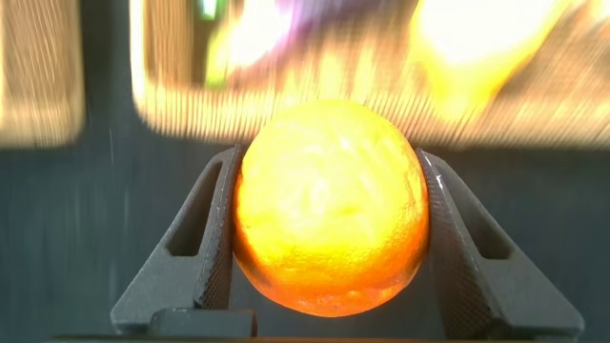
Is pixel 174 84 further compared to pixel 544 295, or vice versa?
pixel 174 84

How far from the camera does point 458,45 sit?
172mm

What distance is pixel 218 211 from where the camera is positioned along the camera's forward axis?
9.8 centimetres

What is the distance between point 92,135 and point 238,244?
222 mm

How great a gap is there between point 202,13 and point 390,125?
19.0 cm

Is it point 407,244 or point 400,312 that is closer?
point 407,244

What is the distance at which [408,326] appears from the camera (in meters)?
0.245

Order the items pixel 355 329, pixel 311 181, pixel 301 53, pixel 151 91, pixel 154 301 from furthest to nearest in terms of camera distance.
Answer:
pixel 355 329 > pixel 301 53 > pixel 151 91 > pixel 311 181 > pixel 154 301

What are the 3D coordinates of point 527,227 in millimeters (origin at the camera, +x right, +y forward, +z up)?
(171, 233, -40)

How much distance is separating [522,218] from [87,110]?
35.6 cm

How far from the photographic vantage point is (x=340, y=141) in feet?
0.322

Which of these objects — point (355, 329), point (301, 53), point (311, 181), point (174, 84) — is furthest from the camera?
point (355, 329)

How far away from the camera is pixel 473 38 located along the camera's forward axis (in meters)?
0.169

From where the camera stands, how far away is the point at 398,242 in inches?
3.69

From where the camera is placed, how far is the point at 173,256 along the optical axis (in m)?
0.083

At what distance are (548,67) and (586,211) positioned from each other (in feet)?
0.365

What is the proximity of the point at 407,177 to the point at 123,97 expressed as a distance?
24.2 centimetres

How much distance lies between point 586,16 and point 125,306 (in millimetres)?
280

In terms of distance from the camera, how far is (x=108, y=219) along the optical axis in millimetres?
260

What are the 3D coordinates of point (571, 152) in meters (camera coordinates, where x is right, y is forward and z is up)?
(0.199, 0.227, 0.016)

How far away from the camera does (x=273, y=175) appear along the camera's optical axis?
99 mm

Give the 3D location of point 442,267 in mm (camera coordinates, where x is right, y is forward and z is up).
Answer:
(45, 98, -30)

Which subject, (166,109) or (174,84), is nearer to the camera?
(166,109)
